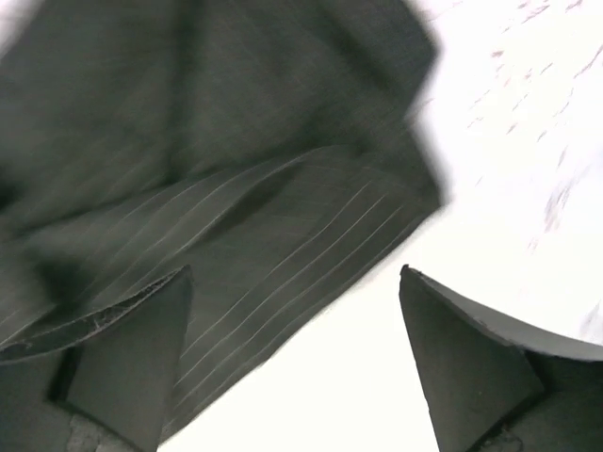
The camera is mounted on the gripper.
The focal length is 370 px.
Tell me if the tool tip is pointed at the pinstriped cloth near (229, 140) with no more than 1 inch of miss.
nope

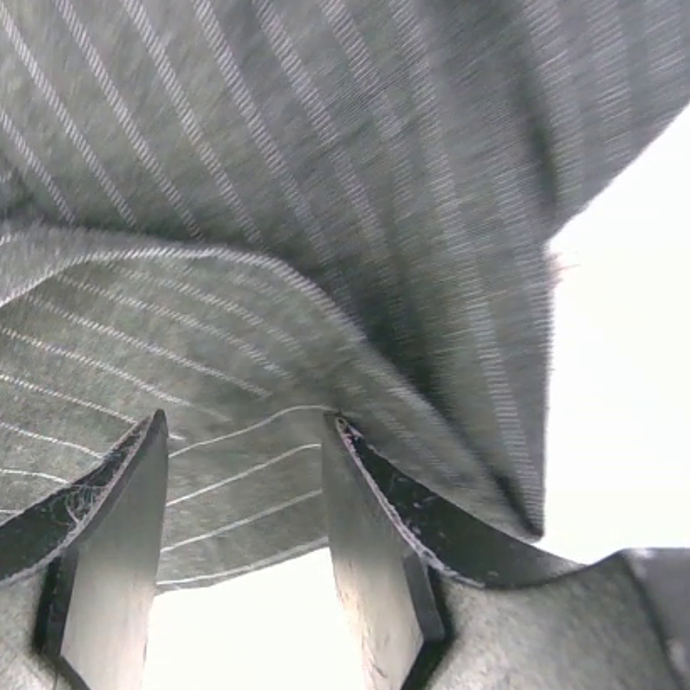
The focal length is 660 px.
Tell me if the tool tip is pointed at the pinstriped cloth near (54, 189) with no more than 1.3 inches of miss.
nope

